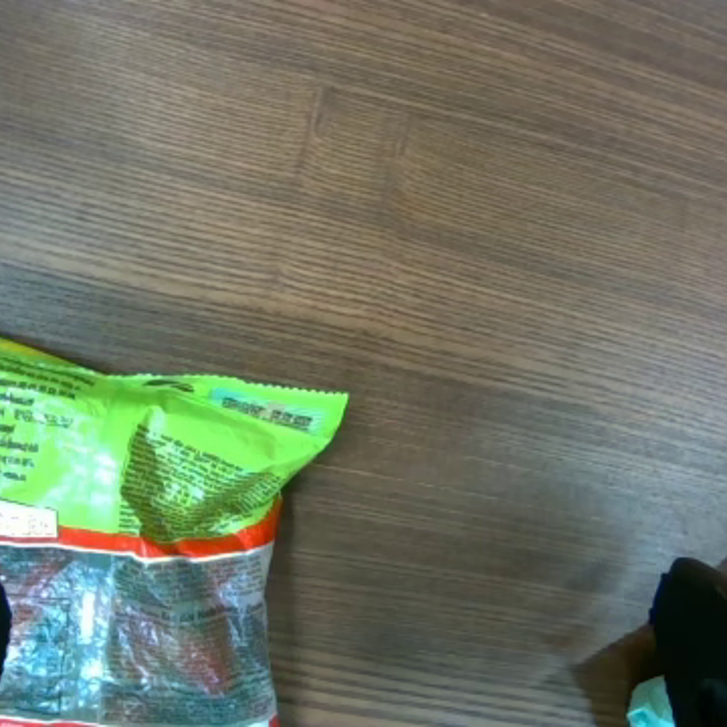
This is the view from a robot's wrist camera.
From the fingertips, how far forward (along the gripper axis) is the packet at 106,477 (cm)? For the fingertips to be even with the packet at 106,477, the arm must advance 10.3 cm.
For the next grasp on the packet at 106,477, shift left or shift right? To grasp the packet at 106,477, the jaws have to slide left.
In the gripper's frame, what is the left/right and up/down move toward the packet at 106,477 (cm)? To center the packet at 106,477 on the tool axis, the gripper moves 7.3 cm to the left and 5.4 cm down.
